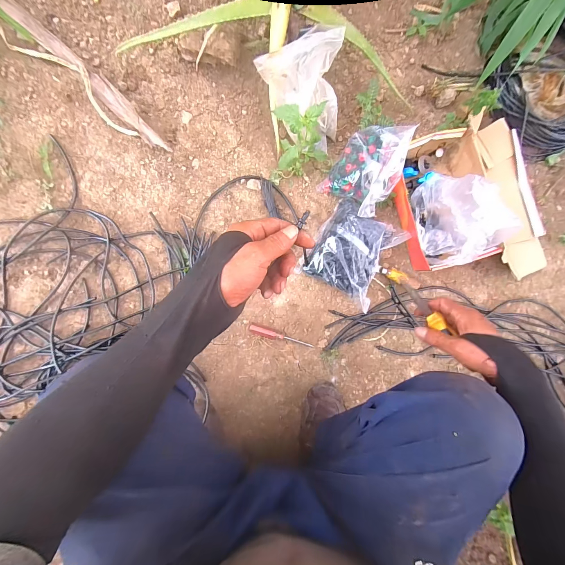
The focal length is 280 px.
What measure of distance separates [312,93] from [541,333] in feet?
2.82

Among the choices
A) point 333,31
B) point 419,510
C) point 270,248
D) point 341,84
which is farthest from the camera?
point 341,84

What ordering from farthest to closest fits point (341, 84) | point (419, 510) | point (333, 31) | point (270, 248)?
point (341, 84) > point (333, 31) > point (419, 510) > point (270, 248)

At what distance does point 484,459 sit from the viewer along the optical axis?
0.875ft

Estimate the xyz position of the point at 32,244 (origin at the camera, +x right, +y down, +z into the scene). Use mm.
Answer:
(-500, -77, 558)

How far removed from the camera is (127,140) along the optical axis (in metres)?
0.60

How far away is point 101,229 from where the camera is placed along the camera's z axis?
0.58 metres

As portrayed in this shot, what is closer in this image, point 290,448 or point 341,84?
point 290,448

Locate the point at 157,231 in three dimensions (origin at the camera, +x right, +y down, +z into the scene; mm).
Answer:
(-270, -111, 600)

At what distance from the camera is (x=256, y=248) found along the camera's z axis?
243 mm

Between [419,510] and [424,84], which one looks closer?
[419,510]

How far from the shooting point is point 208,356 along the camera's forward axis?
62.5cm

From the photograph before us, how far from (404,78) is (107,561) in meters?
1.04

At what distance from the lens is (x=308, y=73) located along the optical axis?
565mm

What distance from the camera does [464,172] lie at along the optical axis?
0.66 metres

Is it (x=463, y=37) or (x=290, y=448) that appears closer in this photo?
(x=290, y=448)

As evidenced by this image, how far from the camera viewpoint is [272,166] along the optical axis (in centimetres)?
66.2

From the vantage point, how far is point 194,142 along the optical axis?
0.63m

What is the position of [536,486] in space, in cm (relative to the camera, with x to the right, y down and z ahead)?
(28.0, 22.4, 30.7)

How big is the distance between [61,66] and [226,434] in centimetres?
86.3

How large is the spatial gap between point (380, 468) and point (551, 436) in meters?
0.19

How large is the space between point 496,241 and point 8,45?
3.512 ft

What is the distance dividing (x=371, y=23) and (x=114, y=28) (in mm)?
605
